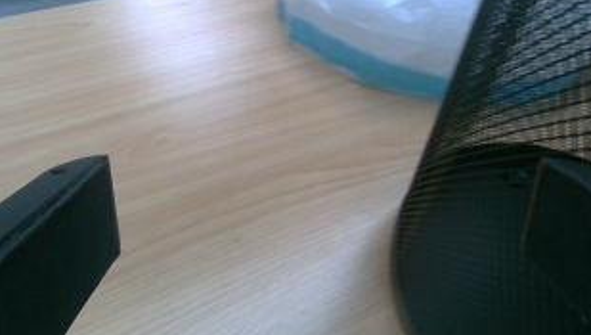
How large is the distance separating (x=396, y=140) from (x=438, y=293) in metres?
0.127

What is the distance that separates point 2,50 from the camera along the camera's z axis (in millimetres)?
338

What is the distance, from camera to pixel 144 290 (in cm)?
22.3

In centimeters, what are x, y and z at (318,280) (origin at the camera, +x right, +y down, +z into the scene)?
(1.3, 6.3, 23.5)

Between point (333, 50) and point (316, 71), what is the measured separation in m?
0.023

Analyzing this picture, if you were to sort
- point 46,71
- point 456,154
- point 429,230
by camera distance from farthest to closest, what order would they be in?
point 46,71
point 429,230
point 456,154

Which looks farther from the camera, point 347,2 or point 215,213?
point 347,2

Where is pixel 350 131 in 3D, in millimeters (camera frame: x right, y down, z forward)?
(40, -27, 306)

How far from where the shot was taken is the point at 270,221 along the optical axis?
25.5 centimetres

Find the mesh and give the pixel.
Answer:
(565, 113)

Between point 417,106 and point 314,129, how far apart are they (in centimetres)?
8.8

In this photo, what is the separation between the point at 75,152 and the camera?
277 mm

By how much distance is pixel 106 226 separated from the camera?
0.082m

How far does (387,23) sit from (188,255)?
220 mm

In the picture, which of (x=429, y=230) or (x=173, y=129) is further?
(x=173, y=129)

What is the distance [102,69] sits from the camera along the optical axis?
33.1cm

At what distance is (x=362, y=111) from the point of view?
0.319 metres

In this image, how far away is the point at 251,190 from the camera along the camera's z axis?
267 millimetres
